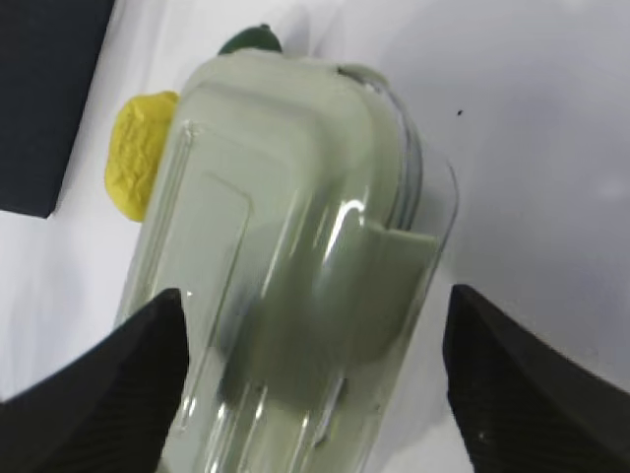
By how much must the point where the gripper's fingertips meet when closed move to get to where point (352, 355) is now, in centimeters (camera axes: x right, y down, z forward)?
(0.9, 0.6, -1.0)

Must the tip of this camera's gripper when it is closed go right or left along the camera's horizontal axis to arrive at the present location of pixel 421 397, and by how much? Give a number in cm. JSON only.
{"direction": "right", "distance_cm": 3.3}

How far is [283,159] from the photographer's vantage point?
114 mm

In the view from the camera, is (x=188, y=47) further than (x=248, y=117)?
Yes

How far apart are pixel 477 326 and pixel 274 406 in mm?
50

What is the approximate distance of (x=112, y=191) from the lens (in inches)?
9.68

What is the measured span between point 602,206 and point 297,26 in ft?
0.483

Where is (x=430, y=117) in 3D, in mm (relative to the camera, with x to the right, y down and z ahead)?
(37, -33, 157)

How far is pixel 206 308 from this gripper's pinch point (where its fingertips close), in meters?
0.031

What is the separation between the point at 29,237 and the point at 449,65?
494mm

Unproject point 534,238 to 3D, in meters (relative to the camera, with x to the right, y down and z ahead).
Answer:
(0.058, 0.005, 0.129)

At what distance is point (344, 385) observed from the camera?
0.112 meters

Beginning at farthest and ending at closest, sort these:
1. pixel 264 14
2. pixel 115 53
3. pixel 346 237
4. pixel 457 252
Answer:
pixel 115 53 > pixel 264 14 > pixel 457 252 > pixel 346 237

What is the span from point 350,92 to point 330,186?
0.023 meters

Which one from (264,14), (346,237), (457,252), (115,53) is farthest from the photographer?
(115,53)

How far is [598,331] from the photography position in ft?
0.380

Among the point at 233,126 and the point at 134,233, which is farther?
the point at 134,233

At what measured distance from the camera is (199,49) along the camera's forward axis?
277mm

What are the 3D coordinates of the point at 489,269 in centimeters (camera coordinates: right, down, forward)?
(4.9, 1.4, 13.7)

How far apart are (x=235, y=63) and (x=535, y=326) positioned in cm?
11.0

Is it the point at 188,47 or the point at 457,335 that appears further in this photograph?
the point at 188,47

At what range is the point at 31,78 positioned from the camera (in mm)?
373

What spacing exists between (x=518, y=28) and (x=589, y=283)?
73 mm

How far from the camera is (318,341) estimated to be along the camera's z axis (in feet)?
0.357

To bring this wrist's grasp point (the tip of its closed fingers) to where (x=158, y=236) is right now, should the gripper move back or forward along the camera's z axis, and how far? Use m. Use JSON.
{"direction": "forward", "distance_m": 0.037}

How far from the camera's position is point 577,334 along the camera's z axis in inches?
4.70

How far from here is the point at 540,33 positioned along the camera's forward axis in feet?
0.439
